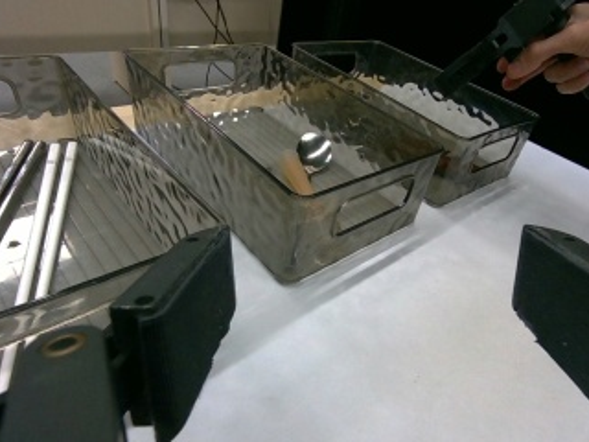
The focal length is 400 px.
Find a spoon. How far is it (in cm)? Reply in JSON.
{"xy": [313, 148], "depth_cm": 37.9}
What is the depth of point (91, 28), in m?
1.145
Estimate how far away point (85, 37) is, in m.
1.150
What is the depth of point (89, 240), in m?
0.270
